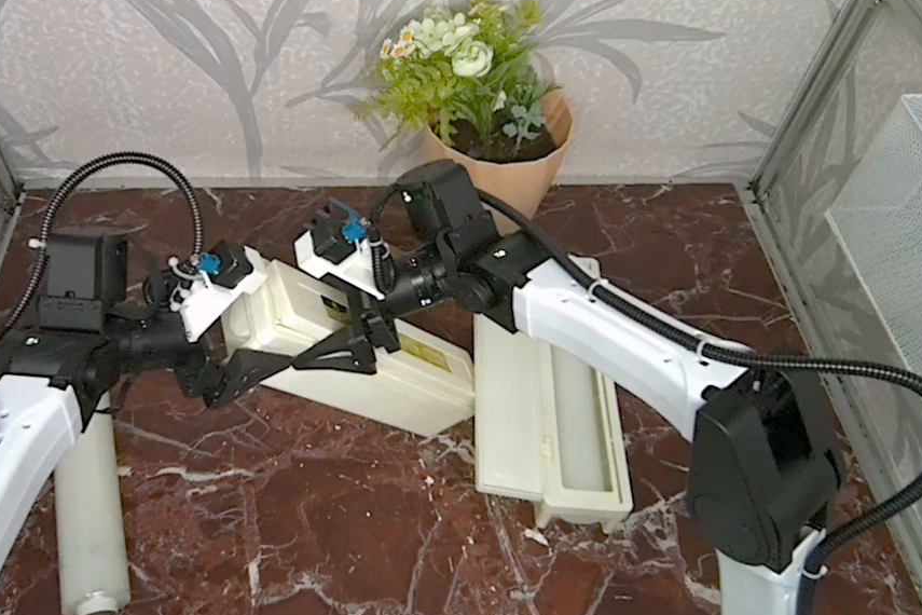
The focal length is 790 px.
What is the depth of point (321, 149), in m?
1.231
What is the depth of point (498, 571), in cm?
86.1
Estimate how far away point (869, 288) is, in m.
0.850
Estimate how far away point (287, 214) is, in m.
1.195
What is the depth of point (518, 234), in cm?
69.2
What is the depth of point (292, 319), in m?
0.707
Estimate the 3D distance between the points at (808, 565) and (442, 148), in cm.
62.1
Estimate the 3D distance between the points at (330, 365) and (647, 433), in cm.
45.1
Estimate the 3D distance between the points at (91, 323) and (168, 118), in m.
0.611
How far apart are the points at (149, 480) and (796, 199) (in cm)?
101.5
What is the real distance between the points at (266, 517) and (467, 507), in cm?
22.9
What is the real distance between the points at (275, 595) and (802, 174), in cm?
95.4
